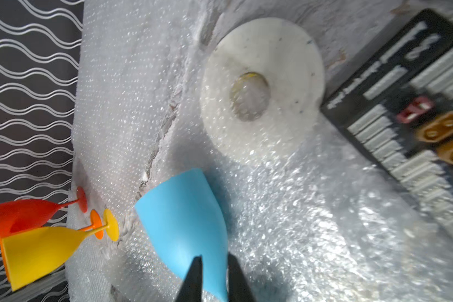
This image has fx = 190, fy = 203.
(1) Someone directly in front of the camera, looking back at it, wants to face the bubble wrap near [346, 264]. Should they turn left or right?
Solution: Left
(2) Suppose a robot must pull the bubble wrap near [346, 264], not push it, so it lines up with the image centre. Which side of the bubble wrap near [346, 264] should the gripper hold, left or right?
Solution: Left
